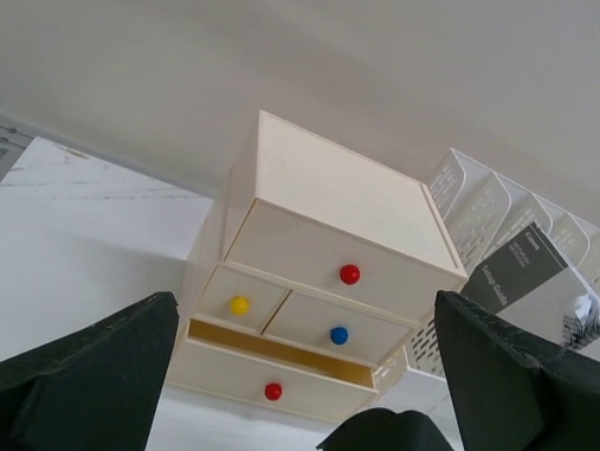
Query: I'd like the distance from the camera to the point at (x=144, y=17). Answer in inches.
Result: 24.7
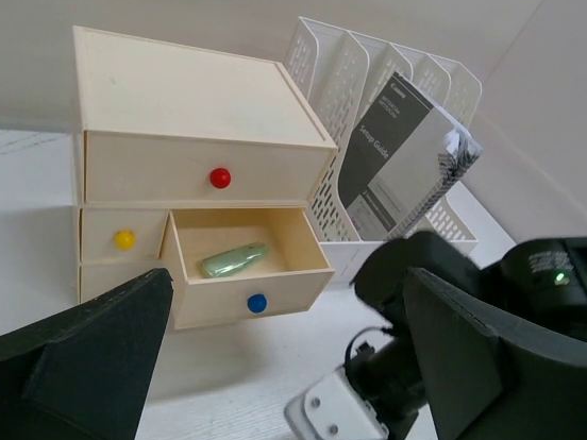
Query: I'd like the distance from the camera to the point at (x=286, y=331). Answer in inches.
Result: 20.9
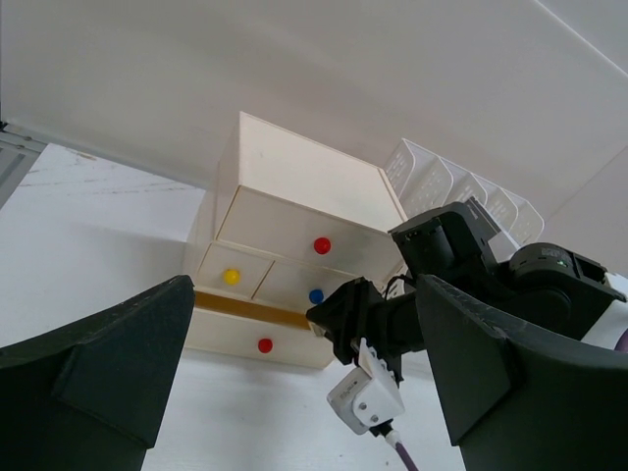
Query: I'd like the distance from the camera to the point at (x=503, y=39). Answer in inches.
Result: 26.3
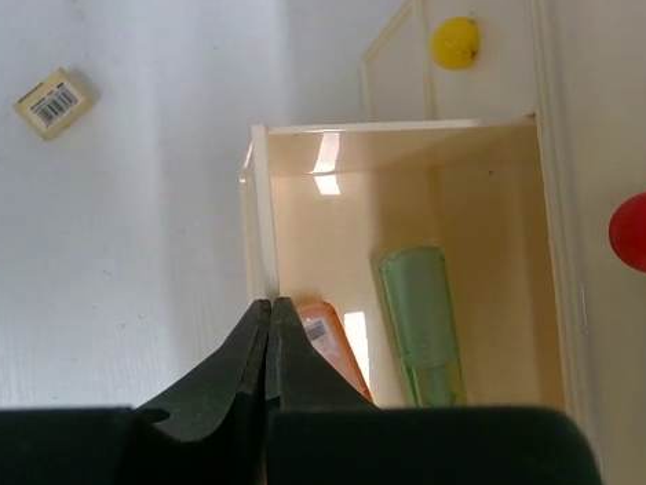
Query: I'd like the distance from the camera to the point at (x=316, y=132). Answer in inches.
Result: 6.6
